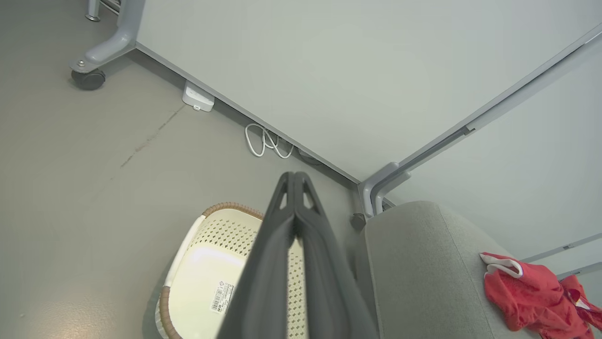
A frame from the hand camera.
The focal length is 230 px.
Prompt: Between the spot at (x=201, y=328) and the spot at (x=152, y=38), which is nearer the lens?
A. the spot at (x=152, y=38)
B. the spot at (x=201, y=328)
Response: B.

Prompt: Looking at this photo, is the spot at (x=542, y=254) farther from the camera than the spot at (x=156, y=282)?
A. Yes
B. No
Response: A.

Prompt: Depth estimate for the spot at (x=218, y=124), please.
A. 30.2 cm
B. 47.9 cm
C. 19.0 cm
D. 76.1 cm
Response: D.

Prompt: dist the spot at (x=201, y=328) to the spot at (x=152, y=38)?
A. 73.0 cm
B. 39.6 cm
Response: A.

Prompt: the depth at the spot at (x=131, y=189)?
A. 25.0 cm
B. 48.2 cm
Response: B.

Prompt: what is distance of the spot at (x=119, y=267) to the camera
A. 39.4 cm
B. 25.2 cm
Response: A.

